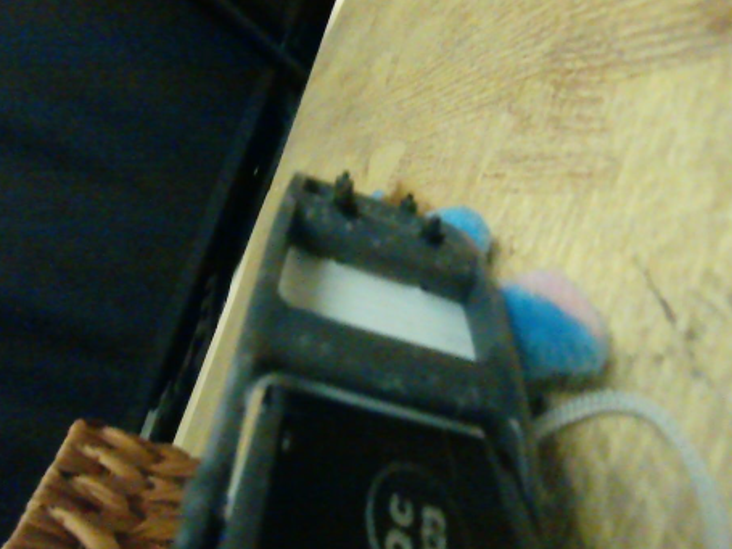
Q1. If you measured from the camera, would the spot at pixel <539, 184> or the spot at pixel <148, 123> be closer? Format: JSON
A1. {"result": "spot at pixel <539, 184>"}

Q2. Who's farther from the camera here, the spot at pixel <710, 211> or the spot at pixel <110, 340>? Format: JSON
A2. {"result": "spot at pixel <110, 340>"}

Q3. Which object lies further away from the lens, the spot at pixel <589, 239> or the spot at pixel <723, 501>? Format: JSON
A3. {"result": "spot at pixel <589, 239>"}

Q4. what depth is the spot at pixel <166, 121> at
I need it in cm. Format: JSON
A4. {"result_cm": 52.2}

Q5. Kindly provide the distance between the spot at pixel <710, 211> and the spot at pixel <110, 340>. I need it in cm. Format: JSON
A5. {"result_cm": 57.4}

